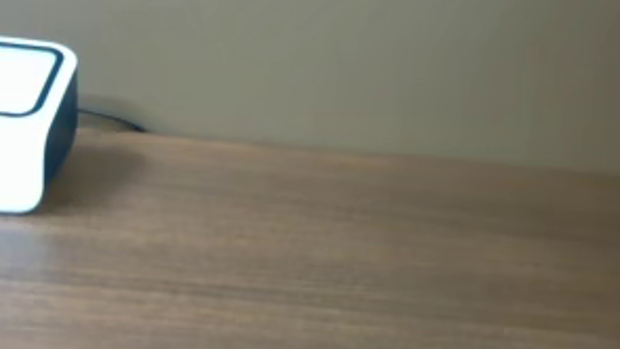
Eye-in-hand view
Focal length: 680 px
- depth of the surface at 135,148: 0.603 metres
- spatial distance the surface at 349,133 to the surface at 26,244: 0.302 metres
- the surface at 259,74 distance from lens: 0.617 metres
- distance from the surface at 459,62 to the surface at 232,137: 0.221 metres
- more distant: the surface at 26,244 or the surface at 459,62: the surface at 459,62
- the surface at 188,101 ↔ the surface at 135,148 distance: 0.064 metres
